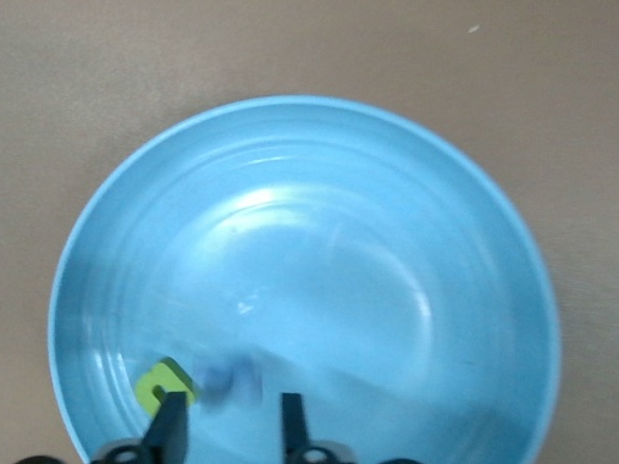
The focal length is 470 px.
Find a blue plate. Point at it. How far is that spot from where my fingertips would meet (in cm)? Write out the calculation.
Where the fingertips would meet: pixel (231, 436), depth ≈ 16.4 cm
Blue plate: pixel (355, 204), depth ≈ 19.2 cm
Forward = object depth - fingertip depth = 19.2 - 16.4 = 2.8 cm
Right of the fingertips ≈ 4.9 cm
Down from the fingertips ≈ -8.4 cm
Distance = √(forward² + right² + down²) = √(2.8² + 4.9² + (-8.4)²) = 10.1 cm
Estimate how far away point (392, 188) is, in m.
0.186
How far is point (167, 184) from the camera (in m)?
0.196
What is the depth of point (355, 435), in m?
0.206
